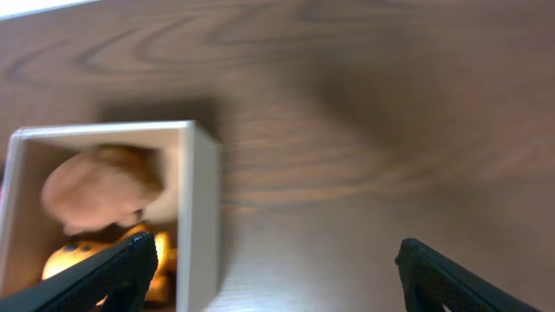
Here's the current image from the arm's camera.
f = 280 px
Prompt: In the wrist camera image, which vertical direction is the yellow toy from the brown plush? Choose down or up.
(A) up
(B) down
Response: B

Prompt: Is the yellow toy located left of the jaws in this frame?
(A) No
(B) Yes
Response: B

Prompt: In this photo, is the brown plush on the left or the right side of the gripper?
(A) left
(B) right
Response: A

